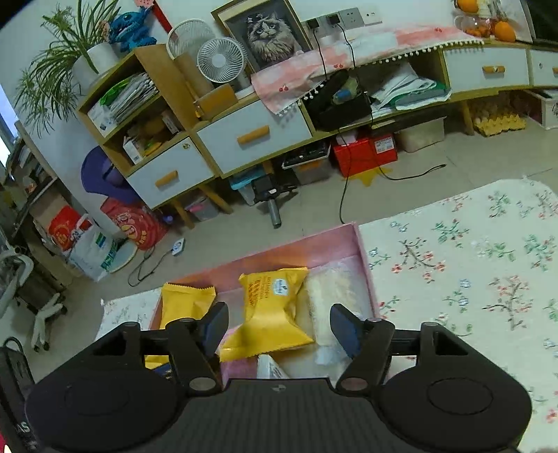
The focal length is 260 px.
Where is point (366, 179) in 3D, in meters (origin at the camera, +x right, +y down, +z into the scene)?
(0.309, -0.242, 0.882)

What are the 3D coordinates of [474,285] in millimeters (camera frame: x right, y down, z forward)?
(176, 35, 185)

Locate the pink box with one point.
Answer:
[364, 265]

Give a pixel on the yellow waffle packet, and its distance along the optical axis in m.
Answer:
[276, 310], 0.196 m

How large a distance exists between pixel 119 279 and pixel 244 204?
849 millimetres

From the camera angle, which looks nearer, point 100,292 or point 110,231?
point 100,292

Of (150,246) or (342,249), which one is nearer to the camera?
(342,249)

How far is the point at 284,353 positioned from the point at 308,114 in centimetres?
79.5

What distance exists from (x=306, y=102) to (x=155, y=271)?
945mm

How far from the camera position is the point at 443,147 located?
0.809 metres

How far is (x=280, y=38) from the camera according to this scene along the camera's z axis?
772 mm

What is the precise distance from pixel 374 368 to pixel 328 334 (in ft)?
0.406

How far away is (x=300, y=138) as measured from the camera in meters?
0.841

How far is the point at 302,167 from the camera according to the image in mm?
954

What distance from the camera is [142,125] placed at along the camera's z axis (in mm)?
923

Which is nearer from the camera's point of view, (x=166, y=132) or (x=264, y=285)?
(x=264, y=285)

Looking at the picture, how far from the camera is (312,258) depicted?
0.276m

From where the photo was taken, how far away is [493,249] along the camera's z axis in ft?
0.639

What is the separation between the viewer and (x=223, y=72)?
0.774 m
